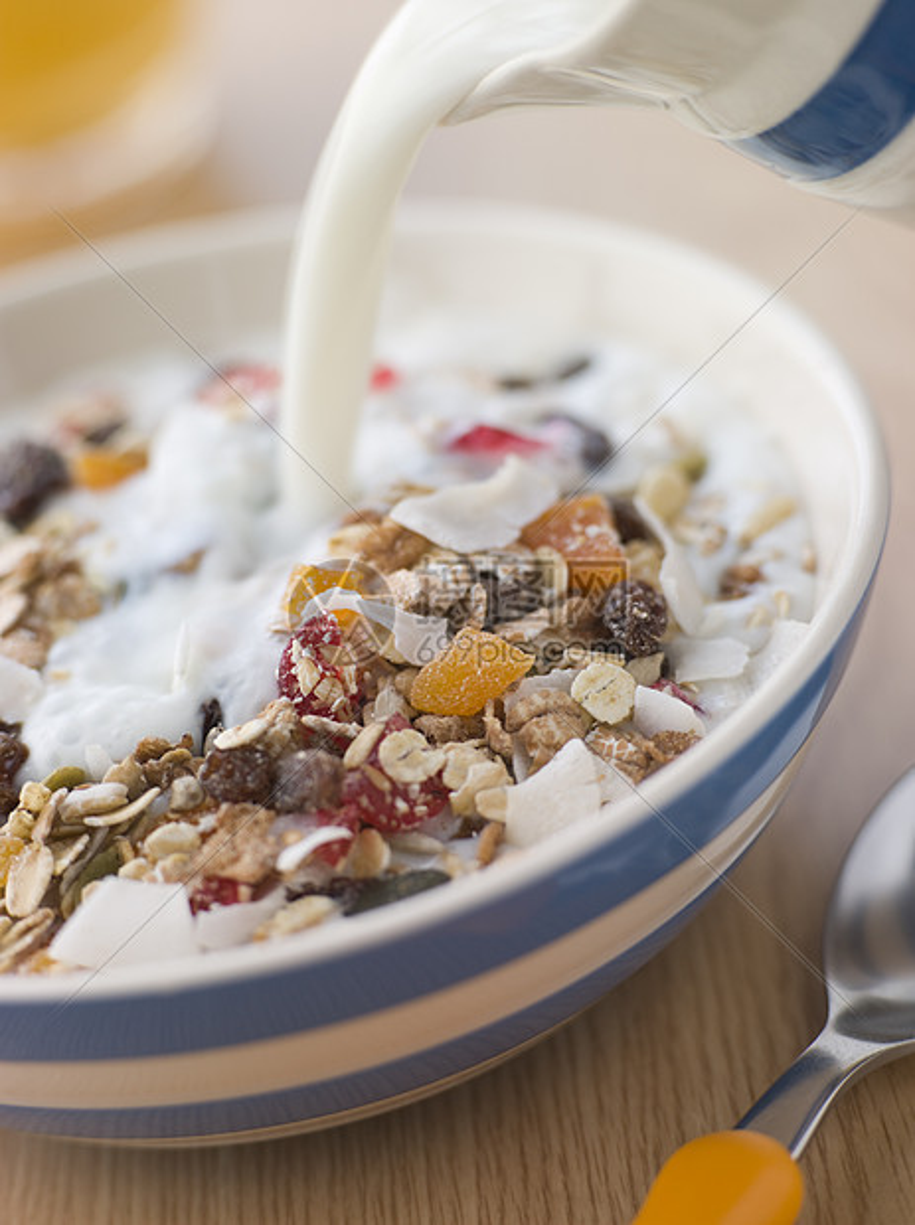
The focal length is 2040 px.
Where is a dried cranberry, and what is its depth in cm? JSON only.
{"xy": [390, 793], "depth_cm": 29.7}
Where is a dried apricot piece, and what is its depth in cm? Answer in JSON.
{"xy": [469, 674], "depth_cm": 31.4}
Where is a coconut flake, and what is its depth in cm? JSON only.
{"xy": [481, 508], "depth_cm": 34.8}
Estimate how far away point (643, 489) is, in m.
0.368
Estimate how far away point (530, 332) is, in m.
0.439
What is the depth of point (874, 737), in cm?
36.1
